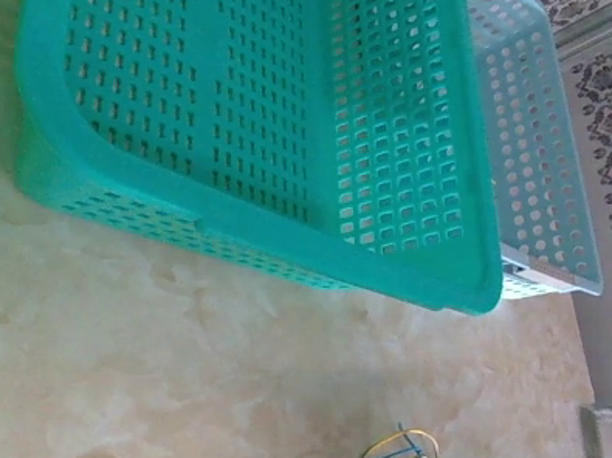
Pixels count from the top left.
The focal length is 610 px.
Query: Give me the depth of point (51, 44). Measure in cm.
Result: I'd say 17.5cm.
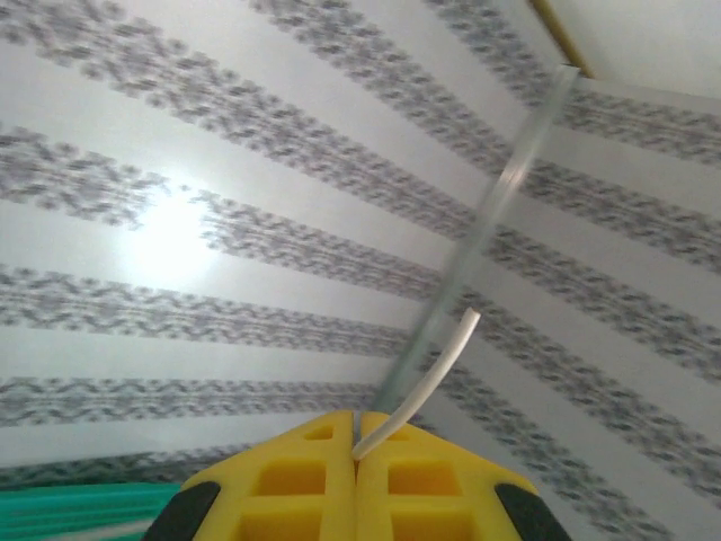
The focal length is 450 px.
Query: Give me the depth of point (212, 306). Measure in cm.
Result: I'd say 60.0cm.
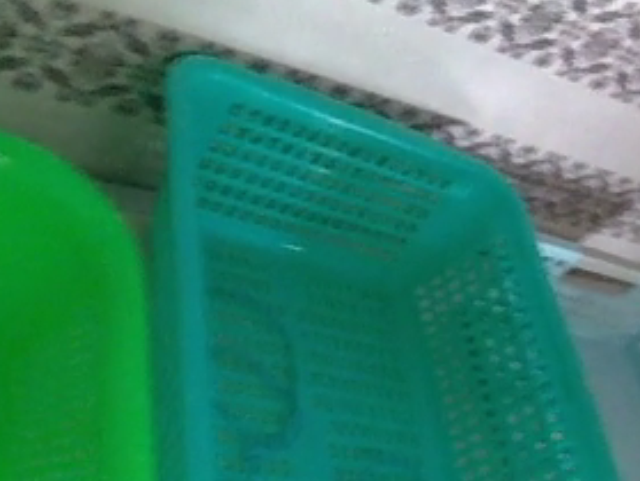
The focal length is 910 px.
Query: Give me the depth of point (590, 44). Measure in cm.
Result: I'd say 59.1cm.
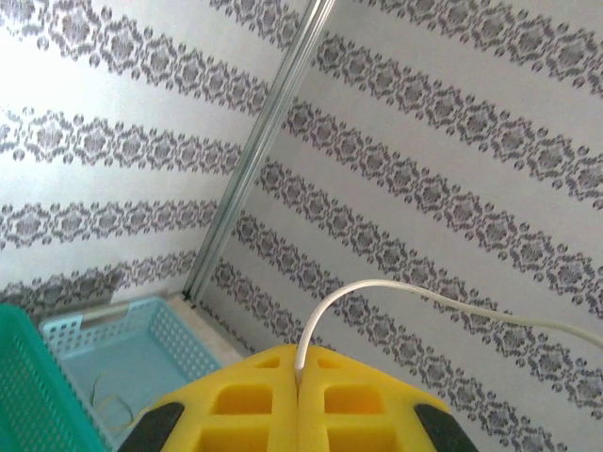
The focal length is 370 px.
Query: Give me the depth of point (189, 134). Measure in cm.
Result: I'd say 64.5cm.
